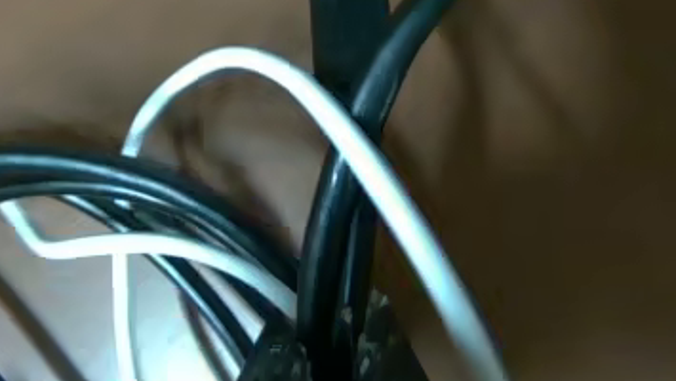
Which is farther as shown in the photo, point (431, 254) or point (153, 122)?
point (153, 122)

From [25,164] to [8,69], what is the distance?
35 millimetres

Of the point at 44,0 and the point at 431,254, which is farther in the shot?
the point at 44,0

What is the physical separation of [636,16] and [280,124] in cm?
8.1

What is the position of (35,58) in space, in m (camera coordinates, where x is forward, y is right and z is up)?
(0.144, -0.073, 0.032)

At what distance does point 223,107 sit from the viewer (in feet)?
0.459

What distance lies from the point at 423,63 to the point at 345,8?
4.3cm

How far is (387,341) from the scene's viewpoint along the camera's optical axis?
0.076 metres

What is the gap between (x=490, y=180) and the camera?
135 mm

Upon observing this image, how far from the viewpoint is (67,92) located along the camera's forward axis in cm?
14.3

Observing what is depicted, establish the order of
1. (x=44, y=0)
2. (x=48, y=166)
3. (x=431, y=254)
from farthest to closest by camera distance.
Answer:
(x=44, y=0), (x=48, y=166), (x=431, y=254)

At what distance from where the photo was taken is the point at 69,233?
14.3 cm

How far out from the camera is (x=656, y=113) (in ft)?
0.434

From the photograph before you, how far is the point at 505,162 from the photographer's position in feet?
0.441

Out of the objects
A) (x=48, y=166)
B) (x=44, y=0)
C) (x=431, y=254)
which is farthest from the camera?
(x=44, y=0)

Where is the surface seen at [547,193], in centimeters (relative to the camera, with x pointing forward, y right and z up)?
(13.4, 4.4, 0.0)

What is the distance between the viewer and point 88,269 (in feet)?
0.464

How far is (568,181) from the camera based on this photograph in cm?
13.3

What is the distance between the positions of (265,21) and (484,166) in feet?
0.193

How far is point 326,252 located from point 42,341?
0.090 m

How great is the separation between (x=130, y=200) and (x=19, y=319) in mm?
45

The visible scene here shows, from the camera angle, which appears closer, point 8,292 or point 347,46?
point 347,46

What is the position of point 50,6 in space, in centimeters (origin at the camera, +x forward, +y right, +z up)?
(14.4, -7.0, 4.5)
